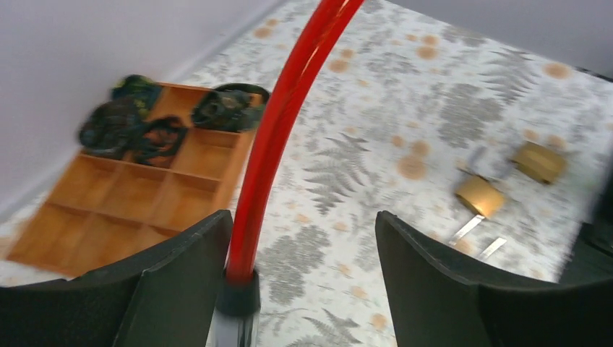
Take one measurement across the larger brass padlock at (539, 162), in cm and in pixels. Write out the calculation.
Actual size: about 5.4 cm
Opposite edges: (530, 177), (548, 148)
Size in pixels = sqrt((548 - 530)^2 + (177 - 148)^2) = 34 px
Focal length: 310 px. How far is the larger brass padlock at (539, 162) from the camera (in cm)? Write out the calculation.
Distance from the camera = focal length * actual size / size in pixels = 310 * 5.4 / 34 = 49.2 cm
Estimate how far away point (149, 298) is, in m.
0.074
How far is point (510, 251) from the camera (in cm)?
42.4
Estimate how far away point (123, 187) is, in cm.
48.7
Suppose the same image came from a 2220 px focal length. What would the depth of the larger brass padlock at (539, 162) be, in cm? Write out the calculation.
Distance from the camera = focal length * actual size / size in pixels = 2220 * 5.4 / 34 = 352.6 cm
